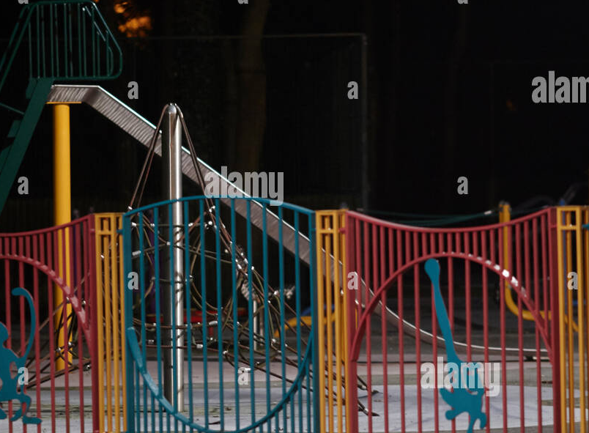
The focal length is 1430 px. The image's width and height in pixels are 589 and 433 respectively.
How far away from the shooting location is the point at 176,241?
1144 centimetres

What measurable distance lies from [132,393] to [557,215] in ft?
9.98

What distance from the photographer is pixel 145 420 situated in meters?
9.52

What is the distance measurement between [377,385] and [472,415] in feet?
19.7

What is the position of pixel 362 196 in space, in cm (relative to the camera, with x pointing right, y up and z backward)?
(102, 30, -2171)

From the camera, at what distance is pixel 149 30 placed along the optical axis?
3282 cm

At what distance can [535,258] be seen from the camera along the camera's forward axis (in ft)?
29.3

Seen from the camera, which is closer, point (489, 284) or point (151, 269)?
point (151, 269)

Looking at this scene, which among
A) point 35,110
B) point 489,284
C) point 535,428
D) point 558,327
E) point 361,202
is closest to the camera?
point 558,327

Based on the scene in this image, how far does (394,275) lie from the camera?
904cm

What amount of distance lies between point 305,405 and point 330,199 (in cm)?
960

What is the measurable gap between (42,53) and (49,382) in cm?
375

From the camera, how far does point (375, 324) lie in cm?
2102

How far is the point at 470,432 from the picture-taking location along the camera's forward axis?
8750 mm

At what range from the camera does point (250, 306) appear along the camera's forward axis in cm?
912

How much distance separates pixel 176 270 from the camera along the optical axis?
34.5ft

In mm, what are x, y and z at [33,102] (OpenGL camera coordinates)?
(-2803, 1219, -15305)

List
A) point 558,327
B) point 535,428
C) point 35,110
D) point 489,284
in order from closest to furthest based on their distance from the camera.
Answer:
point 558,327 < point 535,428 < point 35,110 < point 489,284

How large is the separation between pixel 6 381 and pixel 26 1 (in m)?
19.2

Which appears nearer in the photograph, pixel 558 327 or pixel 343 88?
pixel 558 327

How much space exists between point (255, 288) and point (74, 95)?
2.96 m

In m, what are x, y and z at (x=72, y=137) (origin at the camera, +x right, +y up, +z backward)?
(-3.63, 1.30, -23.41)
